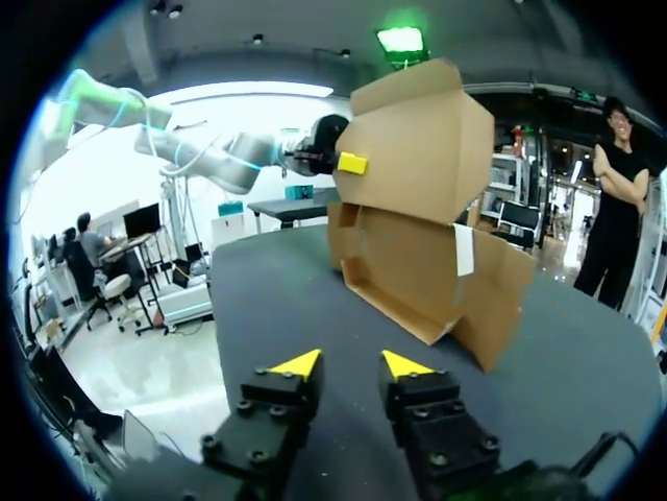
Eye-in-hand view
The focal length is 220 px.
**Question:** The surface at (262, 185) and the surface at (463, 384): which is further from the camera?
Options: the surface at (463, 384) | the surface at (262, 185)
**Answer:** the surface at (262, 185)

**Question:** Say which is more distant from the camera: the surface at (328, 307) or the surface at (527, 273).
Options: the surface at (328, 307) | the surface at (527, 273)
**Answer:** the surface at (328, 307)

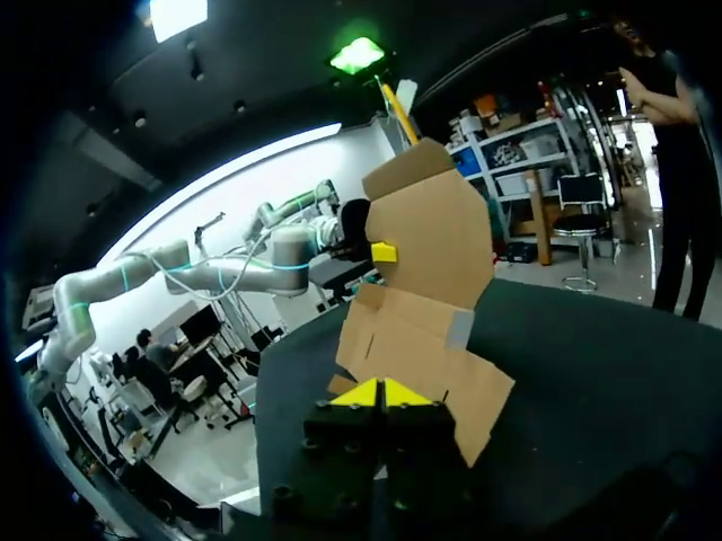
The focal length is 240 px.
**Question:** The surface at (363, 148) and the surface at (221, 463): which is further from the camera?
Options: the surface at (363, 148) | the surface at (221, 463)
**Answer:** the surface at (363, 148)

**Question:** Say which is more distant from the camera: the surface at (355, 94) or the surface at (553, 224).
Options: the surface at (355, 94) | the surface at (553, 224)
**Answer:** the surface at (355, 94)

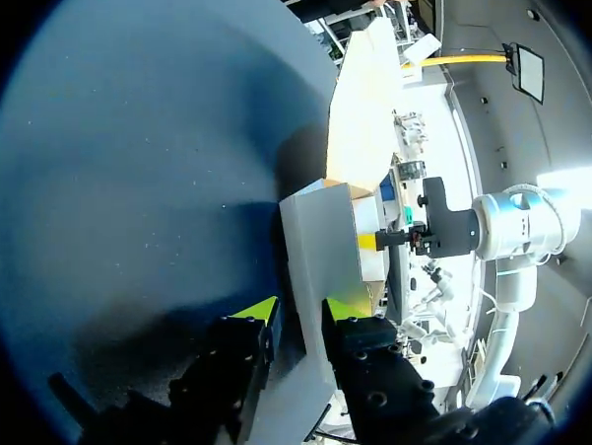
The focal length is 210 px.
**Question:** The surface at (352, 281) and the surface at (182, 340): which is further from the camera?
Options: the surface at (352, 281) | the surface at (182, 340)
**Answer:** the surface at (352, 281)

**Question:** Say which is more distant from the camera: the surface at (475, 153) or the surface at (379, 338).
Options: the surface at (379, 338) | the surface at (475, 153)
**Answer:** the surface at (475, 153)

